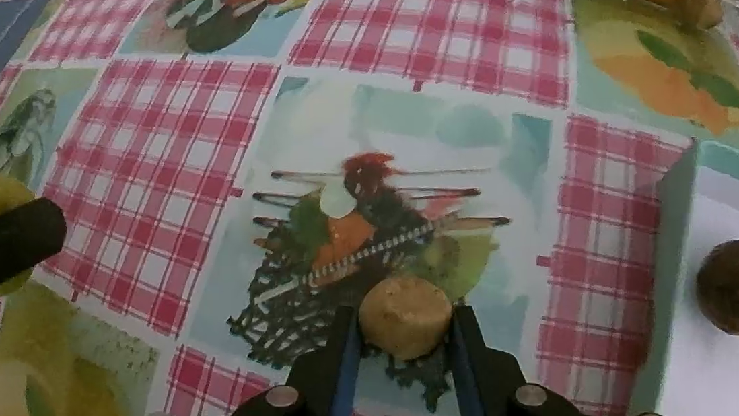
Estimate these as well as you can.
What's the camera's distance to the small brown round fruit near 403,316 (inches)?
I'd estimate 4.4 inches.
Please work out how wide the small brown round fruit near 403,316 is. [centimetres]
That'd be about 2.5 centimetres.
